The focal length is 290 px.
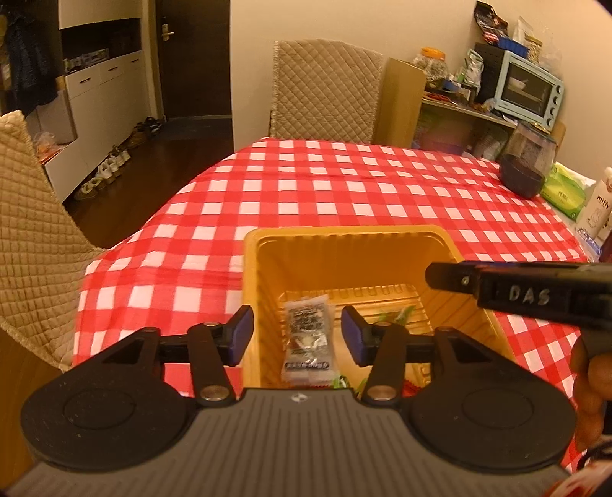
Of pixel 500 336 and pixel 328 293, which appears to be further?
pixel 328 293

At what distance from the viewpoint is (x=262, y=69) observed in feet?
3.774

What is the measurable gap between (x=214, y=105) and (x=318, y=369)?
3.086m

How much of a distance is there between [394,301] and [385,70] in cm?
127.1

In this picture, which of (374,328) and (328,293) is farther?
(328,293)

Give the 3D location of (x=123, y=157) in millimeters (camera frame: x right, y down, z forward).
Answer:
(-1469, -710, 2010)

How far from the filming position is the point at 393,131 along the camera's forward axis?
114.9cm

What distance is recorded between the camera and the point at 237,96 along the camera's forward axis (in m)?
1.243

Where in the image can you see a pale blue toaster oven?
(528, 92)

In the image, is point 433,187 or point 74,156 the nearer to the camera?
point 433,187

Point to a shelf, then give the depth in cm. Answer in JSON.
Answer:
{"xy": [471, 111], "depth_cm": 90.4}

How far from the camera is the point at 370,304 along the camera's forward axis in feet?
0.953

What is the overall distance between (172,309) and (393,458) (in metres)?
0.273

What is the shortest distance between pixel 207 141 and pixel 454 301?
2.519 meters

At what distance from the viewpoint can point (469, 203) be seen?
0.452 metres

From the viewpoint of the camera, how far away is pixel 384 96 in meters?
1.203

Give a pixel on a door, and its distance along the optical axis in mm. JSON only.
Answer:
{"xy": [191, 57], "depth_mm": 2355}

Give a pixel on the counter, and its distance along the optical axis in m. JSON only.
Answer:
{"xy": [344, 180], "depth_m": 0.469}

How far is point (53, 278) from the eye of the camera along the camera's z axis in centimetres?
57.2

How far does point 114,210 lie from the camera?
1.600 meters

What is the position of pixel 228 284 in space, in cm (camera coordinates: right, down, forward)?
(-7.4, 4.6, 29.7)
